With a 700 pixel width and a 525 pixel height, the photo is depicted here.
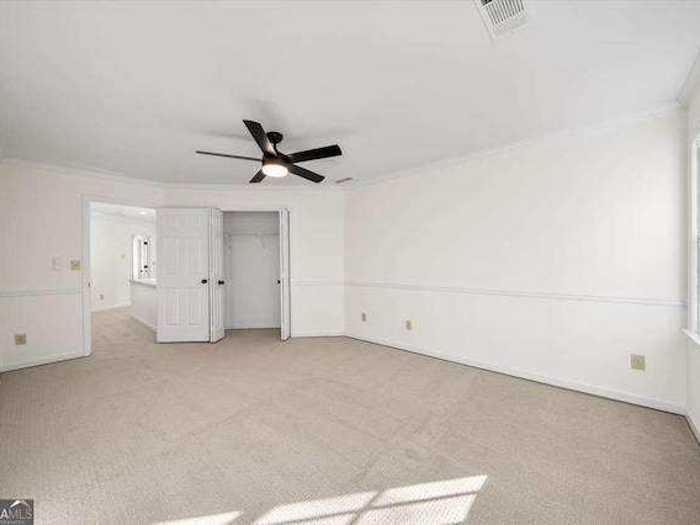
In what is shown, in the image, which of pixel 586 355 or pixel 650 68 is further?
pixel 586 355

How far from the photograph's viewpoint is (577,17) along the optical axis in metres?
1.59

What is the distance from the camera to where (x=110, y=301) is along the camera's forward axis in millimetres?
8149

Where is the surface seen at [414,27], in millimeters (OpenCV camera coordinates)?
(328, -1189, 1635)

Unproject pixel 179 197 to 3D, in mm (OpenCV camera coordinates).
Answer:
(-2565, -971, 4866)

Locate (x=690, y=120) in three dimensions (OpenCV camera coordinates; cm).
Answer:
(245, -102, 231)

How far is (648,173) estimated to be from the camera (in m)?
2.57

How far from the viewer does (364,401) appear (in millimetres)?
2753

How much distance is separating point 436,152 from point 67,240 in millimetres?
4561

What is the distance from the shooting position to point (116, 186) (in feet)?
14.4

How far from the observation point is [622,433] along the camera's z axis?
2.22 meters

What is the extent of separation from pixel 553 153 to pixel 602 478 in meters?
2.61

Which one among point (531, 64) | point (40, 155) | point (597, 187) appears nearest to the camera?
point (531, 64)

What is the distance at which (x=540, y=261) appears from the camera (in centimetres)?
315

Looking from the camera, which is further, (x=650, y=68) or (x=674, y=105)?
(x=674, y=105)

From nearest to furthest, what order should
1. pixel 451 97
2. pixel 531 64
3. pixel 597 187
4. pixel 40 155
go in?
pixel 531 64
pixel 451 97
pixel 597 187
pixel 40 155

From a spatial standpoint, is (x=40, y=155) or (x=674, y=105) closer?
(x=674, y=105)

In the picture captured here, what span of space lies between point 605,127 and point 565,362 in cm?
211

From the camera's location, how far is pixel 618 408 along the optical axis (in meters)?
2.57

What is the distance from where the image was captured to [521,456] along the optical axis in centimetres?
197

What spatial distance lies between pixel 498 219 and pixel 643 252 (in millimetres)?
1205

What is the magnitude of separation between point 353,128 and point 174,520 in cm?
289

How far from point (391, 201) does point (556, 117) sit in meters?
2.13
